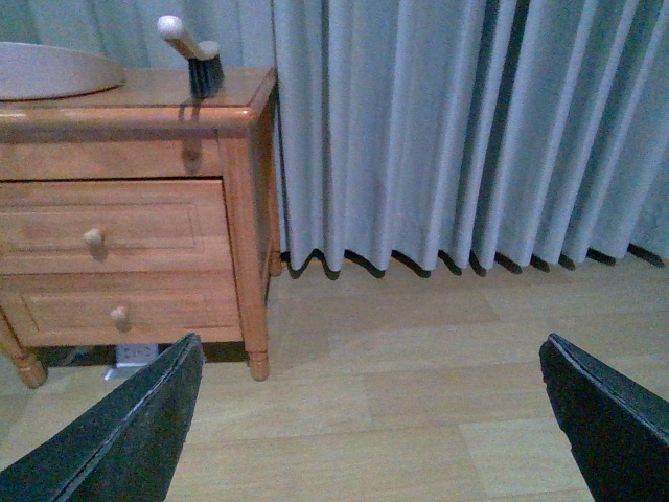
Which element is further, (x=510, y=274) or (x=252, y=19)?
(x=510, y=274)

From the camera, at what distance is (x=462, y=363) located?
2.841ft

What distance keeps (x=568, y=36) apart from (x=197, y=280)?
0.83 metres

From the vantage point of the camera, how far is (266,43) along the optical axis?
80.9 centimetres

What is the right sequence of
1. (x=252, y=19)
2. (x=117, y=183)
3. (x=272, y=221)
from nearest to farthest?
(x=117, y=183)
(x=252, y=19)
(x=272, y=221)

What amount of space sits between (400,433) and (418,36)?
0.74 metres

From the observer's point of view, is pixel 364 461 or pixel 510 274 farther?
pixel 510 274

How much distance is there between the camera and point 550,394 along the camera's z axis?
0.10 meters

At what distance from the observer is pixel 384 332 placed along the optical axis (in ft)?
3.12

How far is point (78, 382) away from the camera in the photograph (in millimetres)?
792

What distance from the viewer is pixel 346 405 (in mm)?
773

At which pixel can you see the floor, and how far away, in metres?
(418, 357), 0.884 metres

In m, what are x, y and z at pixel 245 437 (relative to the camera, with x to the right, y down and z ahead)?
(-0.153, 0.310, 0.708)

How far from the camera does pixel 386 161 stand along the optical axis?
90.9cm

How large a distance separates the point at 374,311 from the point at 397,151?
380mm

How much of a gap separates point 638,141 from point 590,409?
1.09m

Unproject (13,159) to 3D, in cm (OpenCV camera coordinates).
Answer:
(-43.1, -13.0, 55.2)

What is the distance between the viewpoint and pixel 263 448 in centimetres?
69.3
